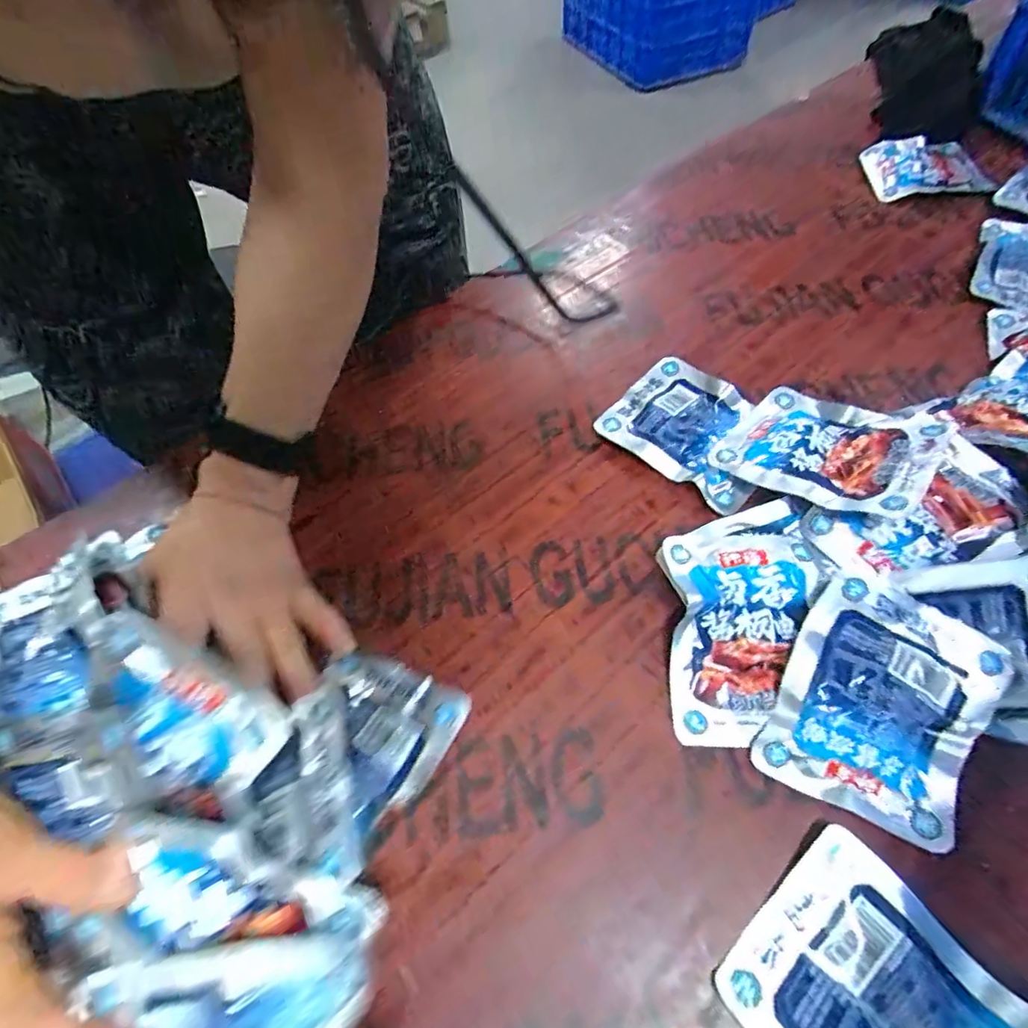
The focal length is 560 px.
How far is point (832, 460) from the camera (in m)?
0.382
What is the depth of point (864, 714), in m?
0.284
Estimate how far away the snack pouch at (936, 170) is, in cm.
68.4
